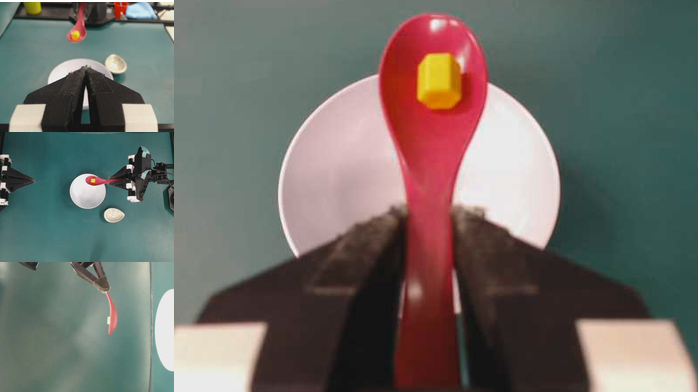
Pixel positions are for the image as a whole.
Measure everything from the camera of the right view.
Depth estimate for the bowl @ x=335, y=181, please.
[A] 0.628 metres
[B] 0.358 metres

[B]

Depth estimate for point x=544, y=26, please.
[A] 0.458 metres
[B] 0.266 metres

[A]

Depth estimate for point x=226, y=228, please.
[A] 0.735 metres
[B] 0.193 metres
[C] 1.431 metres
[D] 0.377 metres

[D]

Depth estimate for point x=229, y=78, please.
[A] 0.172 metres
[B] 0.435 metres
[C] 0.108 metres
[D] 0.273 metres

[B]

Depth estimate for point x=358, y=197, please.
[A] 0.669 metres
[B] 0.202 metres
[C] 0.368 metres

[C]

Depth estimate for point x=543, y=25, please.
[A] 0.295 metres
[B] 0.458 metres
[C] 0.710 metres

[B]

